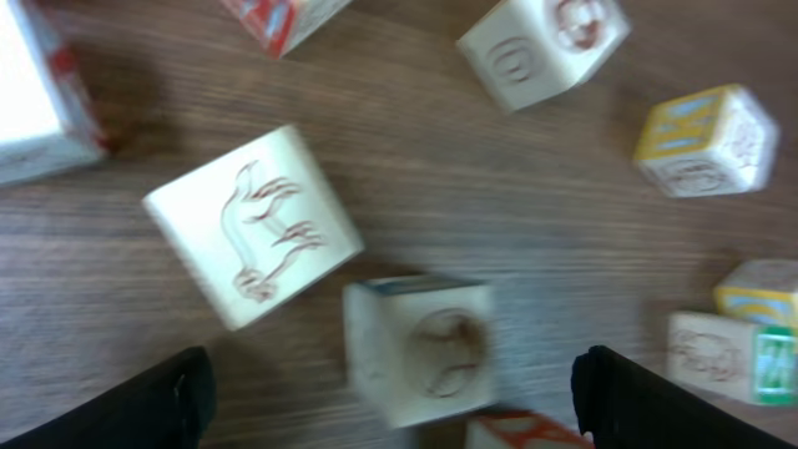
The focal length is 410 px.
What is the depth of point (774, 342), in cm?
15.9
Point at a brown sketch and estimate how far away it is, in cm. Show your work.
Position in the image: (251, 211)
Opposite edges: (229, 200), (293, 262)
Span in pixels = sqrt((293 - 229)^2 + (262 - 200)^2) = 89 px
Real span ≈ 1.8 cm
Distance = focal length * real span / span in pixels = 410 * 1.8 / 89 = 8.3 cm
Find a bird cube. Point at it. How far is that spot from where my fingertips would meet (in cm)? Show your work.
Where the fingertips would meet: at (397, 368), depth ≈ 9.5 cm
Bird cube: at (705, 156), depth ≈ 15.1 cm
Ahead = object depth - fingertip depth = 15.1 - 9.5 = 5.6 cm
Right of the fingertips ≈ 11.5 cm
Down from the fingertips ≈ -6.0 cm
Total distance = sqrt(ahead^2 + right^2 + down^2) = sqrt(5.6^2 + 11.5^2 + (-6.0)^2) = 14.1 cm
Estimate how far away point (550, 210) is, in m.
0.156
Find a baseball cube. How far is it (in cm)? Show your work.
Position in the image: (730, 354)
Opposite edges: (726, 394), (738, 320)
Span in pixels = sqrt((738 - 726)^2 + (394 - 320)^2) = 75 px
Real span ≈ 3.0 cm
Distance = focal length * real span / span in pixels = 410 * 3.0 / 75 = 16.4 cm
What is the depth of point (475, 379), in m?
0.101
